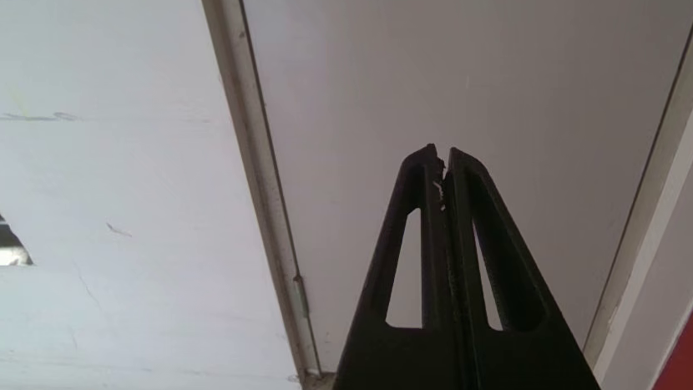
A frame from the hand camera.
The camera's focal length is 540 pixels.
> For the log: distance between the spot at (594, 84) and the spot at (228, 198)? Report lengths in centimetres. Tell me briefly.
My estimate is 50.6 cm.
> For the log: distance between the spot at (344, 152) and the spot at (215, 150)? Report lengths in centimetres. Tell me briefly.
My estimate is 16.9 cm.
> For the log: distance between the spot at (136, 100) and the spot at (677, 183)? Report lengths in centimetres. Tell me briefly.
My estimate is 69.4 cm.
